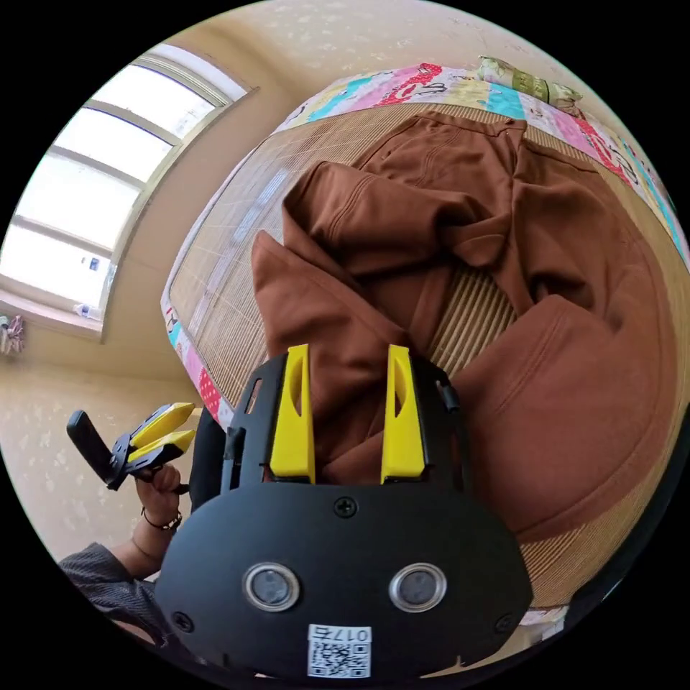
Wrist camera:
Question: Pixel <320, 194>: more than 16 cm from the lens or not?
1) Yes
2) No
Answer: 1)

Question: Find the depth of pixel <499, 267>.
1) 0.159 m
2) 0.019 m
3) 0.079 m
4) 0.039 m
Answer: 1)

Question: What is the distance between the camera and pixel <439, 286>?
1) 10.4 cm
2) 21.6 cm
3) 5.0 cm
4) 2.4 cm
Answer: 2)

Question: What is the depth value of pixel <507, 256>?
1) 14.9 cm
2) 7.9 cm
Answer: 1)

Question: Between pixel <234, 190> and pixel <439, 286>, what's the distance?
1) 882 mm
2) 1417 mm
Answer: 1)

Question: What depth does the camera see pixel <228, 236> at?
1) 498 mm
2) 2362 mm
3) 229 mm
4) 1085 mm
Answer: 1)

